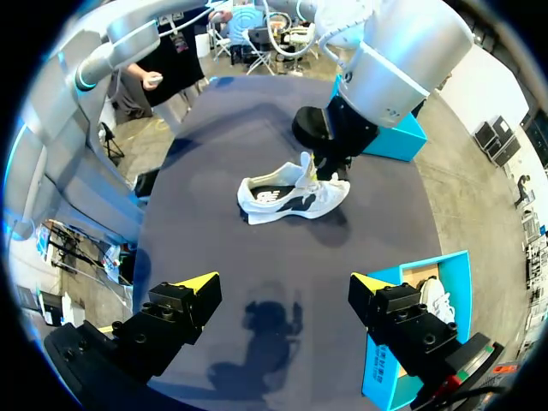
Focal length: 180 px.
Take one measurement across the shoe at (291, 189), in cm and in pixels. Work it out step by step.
Actual span ≈ 13.6 cm
Opposite edges: (281, 167), (304, 217)
Span in pixels = √((304 - 281)² + (217 - 167)²) = 55 px
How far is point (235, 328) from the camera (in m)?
0.34
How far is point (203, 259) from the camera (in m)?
0.40
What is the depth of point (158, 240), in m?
0.41
